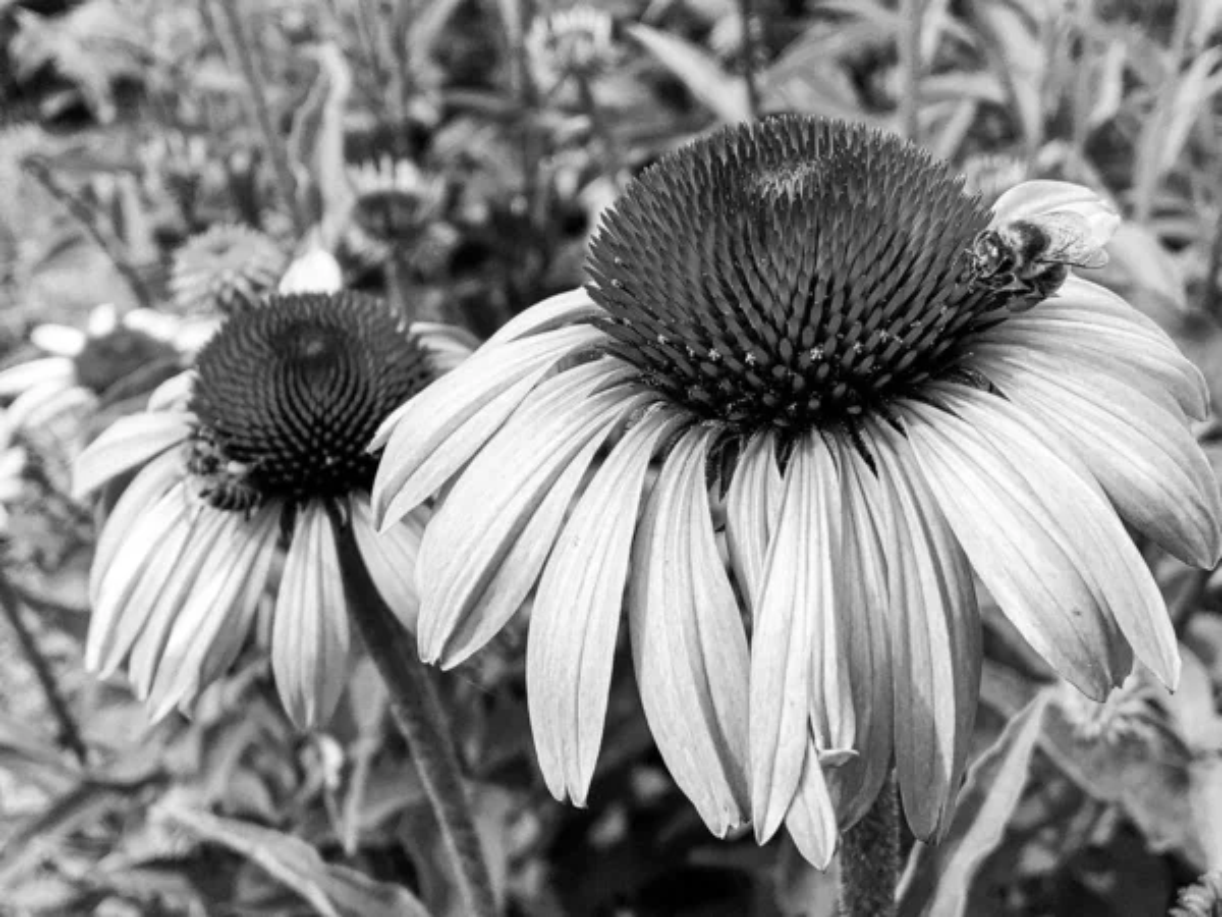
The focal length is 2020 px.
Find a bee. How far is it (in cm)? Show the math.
Pixel: (1033, 255)
Edge pixels: (968, 270), (1098, 239)
Size in the image = √((1098 - 968)² + (270 - 239)²) = 134 px
Physical size ≈ 1.2 cm
Distance from the camera = focal length · physical size / size in the image = 2020 · 1.2 / 134 = 18.1 cm
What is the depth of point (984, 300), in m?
0.188
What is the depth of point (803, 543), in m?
0.168
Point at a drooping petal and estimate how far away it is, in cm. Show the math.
Pixel: (927, 636)
Edge pixels: (899, 433), (943, 828)
Size in the image = √((943 - 899)² + (828 - 433)²) = 397 px
Physical size ≈ 3.3 cm
Distance from the camera = focal length · physical size / size in the image = 2020 · 3.3 / 397 = 16.8 cm
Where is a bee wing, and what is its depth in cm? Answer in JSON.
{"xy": [1070, 239], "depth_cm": 18.7}
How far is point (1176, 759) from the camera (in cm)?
24.4
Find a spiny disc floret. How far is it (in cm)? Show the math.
Pixel: (789, 272)
Edge pixels: (589, 288), (964, 263)
Size in the image = √((964 - 589)² + (288 - 263)²) = 376 px
Physical size ≈ 3.5 cm
Distance from the camera = focal length · physical size / size in the image = 2020 · 3.5 / 376 = 18.8 cm
